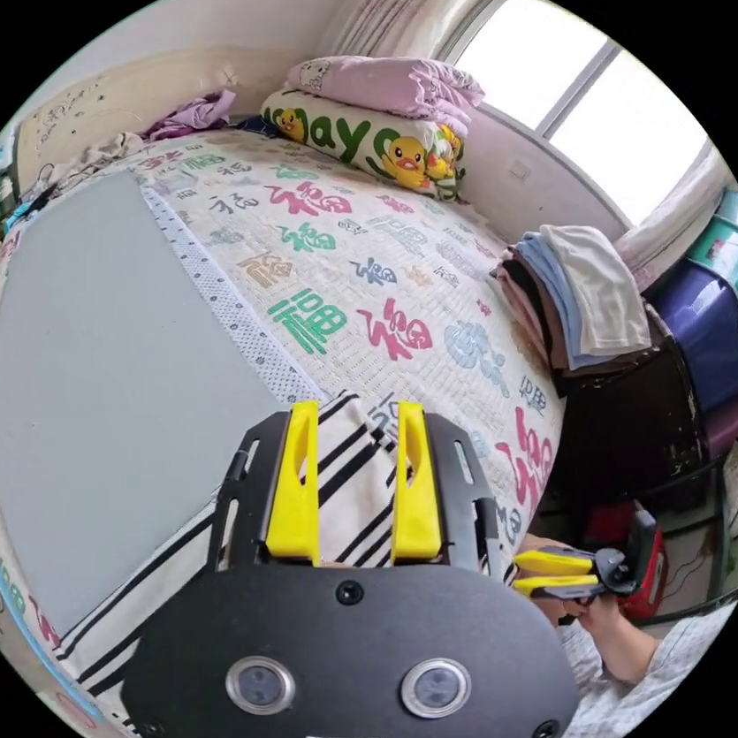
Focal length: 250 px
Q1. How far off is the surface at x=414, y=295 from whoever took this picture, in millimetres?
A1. 492 millimetres

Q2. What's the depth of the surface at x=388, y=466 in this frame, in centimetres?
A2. 27.5 centimetres

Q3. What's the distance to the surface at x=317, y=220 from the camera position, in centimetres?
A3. 53.1 centimetres

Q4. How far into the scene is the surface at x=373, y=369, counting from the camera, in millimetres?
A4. 358 millimetres

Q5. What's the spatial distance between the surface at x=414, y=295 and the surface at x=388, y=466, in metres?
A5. 0.346 metres

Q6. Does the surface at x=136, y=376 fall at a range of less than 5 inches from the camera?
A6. Nope

